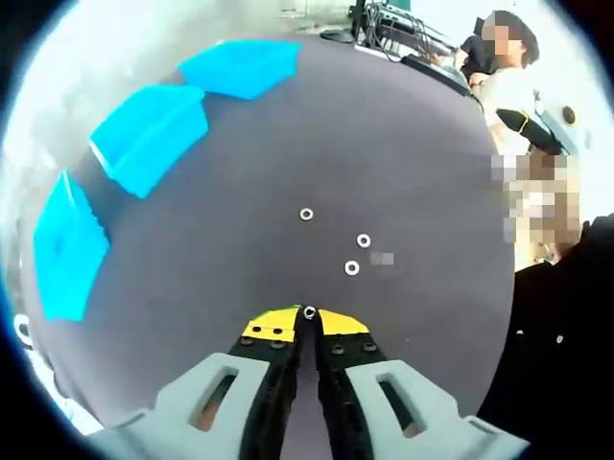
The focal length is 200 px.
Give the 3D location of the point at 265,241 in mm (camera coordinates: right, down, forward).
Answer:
(-34, 14, 144)

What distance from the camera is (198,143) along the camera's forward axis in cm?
18.2

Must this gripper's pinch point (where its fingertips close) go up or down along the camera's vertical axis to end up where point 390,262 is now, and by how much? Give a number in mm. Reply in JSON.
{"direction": "up", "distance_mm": 20}

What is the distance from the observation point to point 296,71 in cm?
27.0

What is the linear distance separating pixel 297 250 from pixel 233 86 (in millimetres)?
225

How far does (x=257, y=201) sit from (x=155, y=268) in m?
0.10

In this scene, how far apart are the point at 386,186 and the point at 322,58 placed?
1.062 ft

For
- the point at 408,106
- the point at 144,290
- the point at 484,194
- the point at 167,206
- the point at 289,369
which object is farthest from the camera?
the point at 408,106

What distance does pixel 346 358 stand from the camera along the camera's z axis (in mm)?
63

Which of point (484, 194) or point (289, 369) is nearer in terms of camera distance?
point (289, 369)

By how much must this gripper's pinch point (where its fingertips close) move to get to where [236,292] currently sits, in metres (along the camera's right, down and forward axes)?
(-0.049, -0.002, 0.002)

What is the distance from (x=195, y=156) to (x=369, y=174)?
0.17m

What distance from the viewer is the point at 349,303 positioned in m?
0.13

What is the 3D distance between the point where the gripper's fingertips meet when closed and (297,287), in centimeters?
1.3

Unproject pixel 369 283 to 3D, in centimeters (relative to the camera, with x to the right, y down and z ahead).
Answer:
(4.1, 4.4, 13.8)

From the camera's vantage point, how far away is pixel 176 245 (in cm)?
13.4

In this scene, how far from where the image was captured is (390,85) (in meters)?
0.28

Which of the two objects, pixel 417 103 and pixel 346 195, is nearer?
pixel 346 195

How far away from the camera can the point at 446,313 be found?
129 millimetres

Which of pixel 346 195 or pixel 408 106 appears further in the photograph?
pixel 408 106

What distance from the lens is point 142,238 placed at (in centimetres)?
13.2

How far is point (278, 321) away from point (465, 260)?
17.5 centimetres

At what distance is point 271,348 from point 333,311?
0.218ft

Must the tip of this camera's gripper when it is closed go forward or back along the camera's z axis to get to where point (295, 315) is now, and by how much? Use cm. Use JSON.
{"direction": "back", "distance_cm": 3.0}

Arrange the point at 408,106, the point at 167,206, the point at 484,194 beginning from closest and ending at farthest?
1. the point at 167,206
2. the point at 484,194
3. the point at 408,106

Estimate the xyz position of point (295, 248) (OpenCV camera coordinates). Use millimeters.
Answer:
(-12, 19, 144)

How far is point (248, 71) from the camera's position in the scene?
184 millimetres
